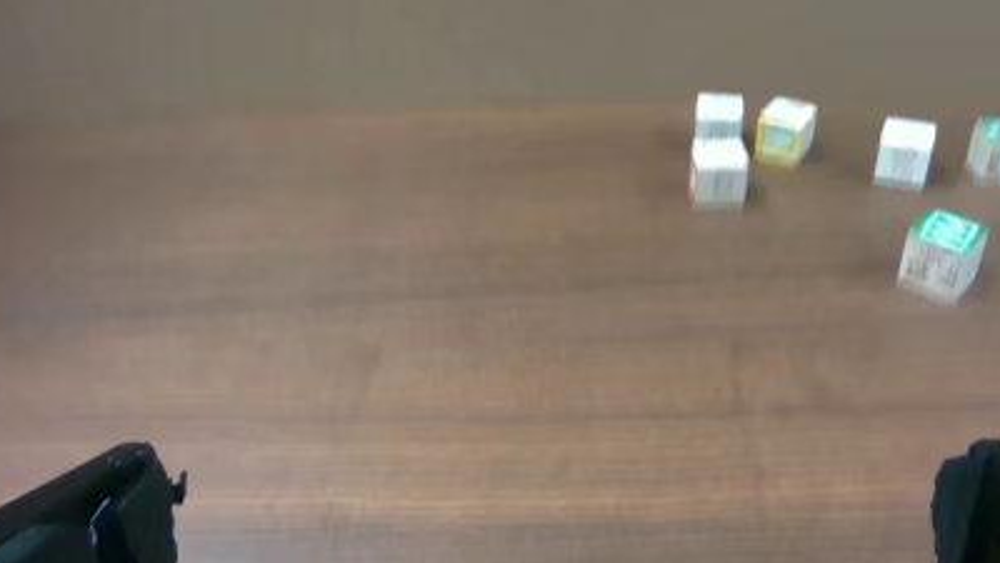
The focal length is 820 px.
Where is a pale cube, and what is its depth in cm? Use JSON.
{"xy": [906, 146], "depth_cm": 49.0}
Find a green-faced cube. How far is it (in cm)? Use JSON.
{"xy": [946, 243], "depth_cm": 39.4}
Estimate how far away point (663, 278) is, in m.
0.419
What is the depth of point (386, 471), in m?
0.311
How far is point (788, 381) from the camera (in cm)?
35.1
